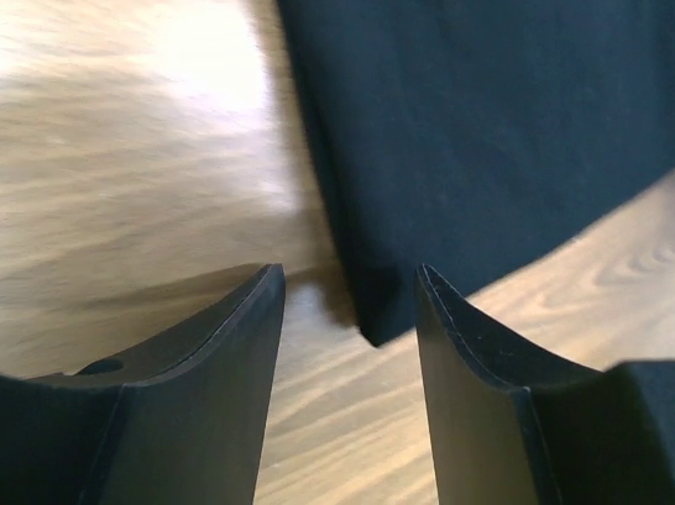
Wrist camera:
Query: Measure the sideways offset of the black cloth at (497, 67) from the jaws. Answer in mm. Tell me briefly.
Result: Estimate: 57 mm to the right.
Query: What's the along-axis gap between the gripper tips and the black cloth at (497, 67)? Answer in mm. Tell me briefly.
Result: Looks like 83 mm.
